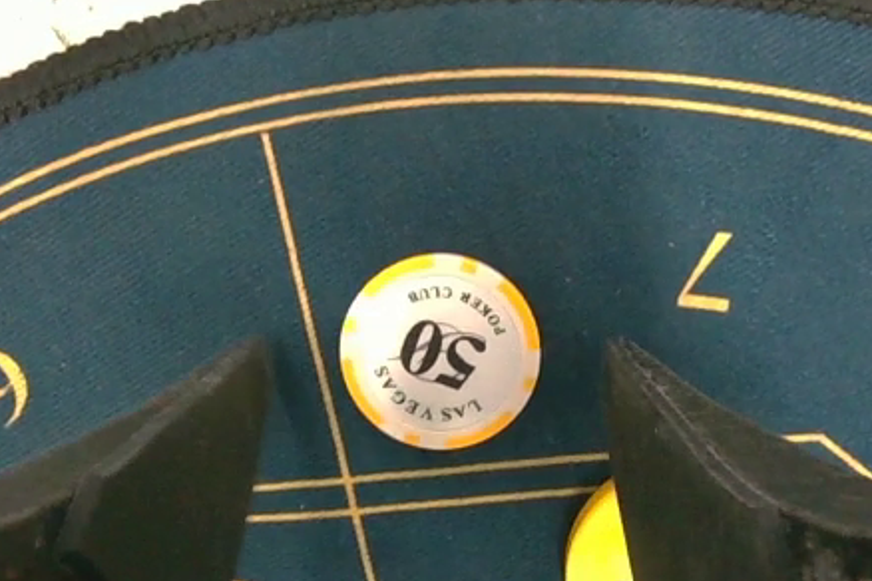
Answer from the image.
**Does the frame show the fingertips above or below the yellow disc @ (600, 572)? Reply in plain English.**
The fingertips appear above the yellow disc @ (600, 572) in the frame.

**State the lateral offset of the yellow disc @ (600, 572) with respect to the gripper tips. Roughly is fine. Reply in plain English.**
The lateral move that lines the hand up with the yellow disc @ (600, 572) is 0.03 meters right.

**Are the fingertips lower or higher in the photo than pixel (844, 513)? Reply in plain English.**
The fingertips are higher in the photo.

